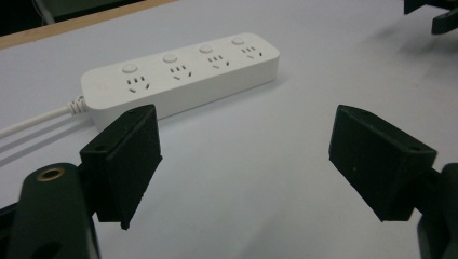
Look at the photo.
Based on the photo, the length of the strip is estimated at 19.3 cm.
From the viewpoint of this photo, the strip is 22.6 cm away.
